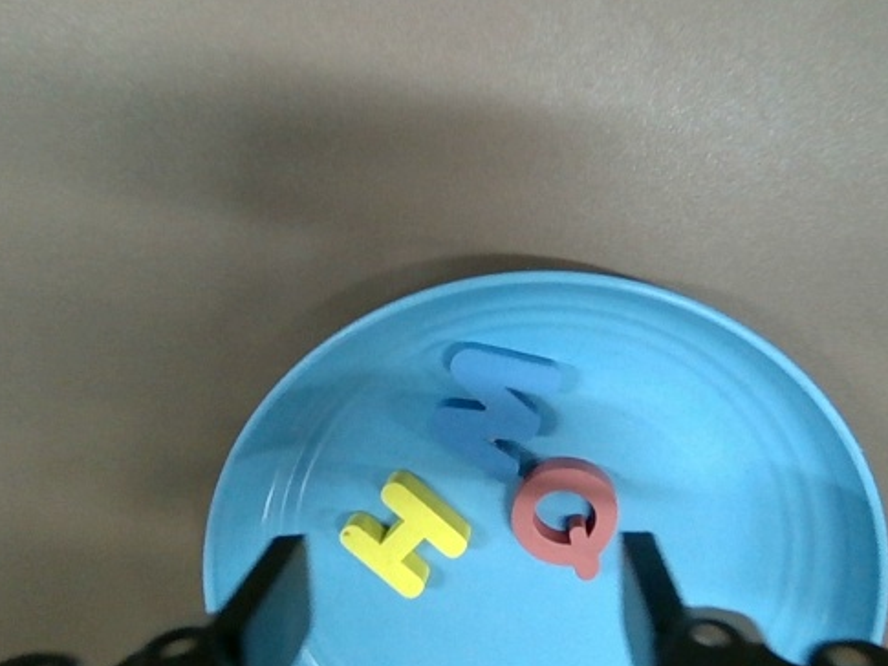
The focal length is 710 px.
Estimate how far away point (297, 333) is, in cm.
21.3
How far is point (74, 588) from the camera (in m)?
0.23
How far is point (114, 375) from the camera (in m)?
0.22
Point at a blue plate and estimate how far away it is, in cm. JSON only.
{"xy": [729, 456], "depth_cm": 21.0}
